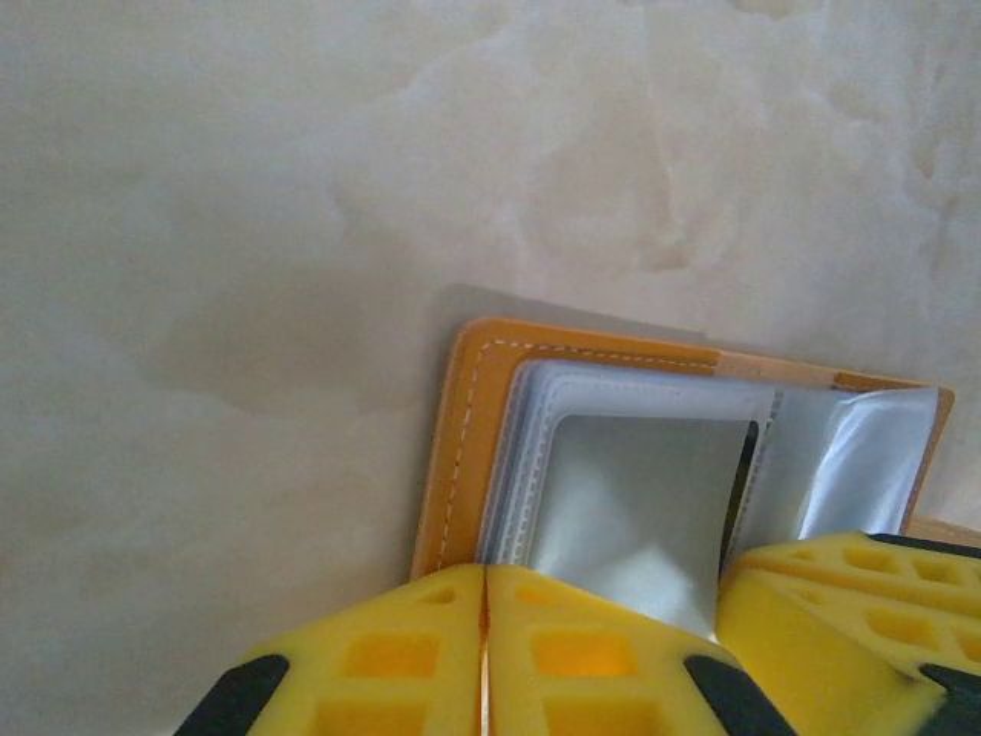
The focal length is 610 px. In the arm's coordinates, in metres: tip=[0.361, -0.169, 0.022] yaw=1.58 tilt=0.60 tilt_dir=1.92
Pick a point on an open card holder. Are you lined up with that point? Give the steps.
Open card holder: pixel (465, 437)
Where the gripper would land, going straight down: (459, 567)
Offset right in the image ≈ -0.002 m
Offset up in the image ≈ 0.025 m
Image right, in the arm's axes = (cos(yaw), sin(yaw)) = (cos(1.58), sin(1.58)) = (-0.009, 1.000)
Image up, in the arm's axes = (-sin(yaw), cos(yaw)) = (-1.000, -0.009)
Move = offset right × image right + offset up × image up = -0.002 × (-0.009, 1.000) + 0.025 × (-1.000, -0.009) = (-0.025, -0.002) m
Target = tip + move = (0.361, -0.169) + (-0.025, -0.002) = (0.336, -0.171) m
Distance to move = √((-0.025)² + (-0.002)²) = 0.025 m
Lined up (within 0.02 m)? 0.025 ≥ 0.02, so no
